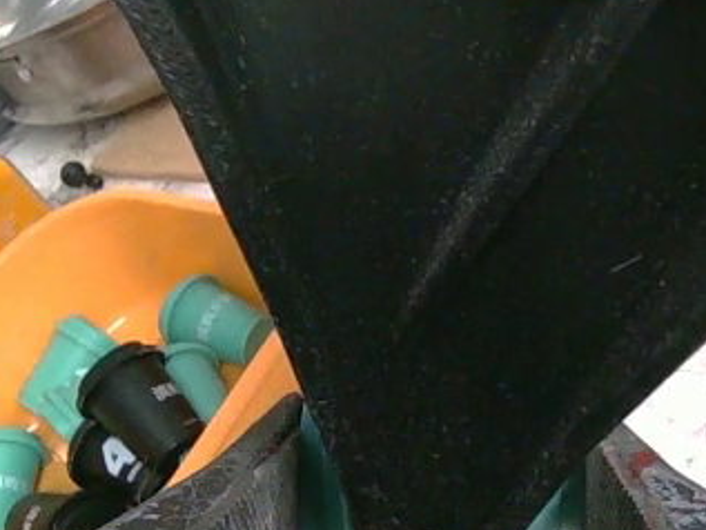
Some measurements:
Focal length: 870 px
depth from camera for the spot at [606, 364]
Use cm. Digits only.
8.6
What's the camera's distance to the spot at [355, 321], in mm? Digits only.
89
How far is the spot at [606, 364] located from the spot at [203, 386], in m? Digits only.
0.272
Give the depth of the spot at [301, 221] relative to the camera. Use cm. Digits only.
8.4
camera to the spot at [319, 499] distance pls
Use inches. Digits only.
5.3
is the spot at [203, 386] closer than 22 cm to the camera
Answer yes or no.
No.
